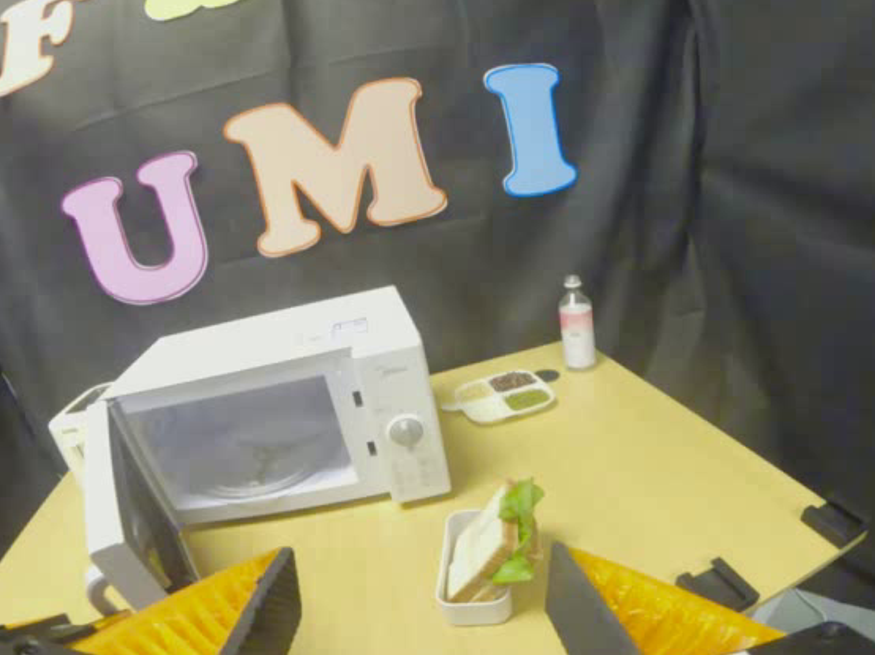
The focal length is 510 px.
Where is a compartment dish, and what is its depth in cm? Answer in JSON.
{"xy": [509, 396], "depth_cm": 85.6}
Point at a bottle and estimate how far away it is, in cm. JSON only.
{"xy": [575, 322], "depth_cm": 87.1}
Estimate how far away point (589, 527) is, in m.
0.526
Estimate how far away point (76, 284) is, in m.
0.849
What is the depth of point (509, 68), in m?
0.803
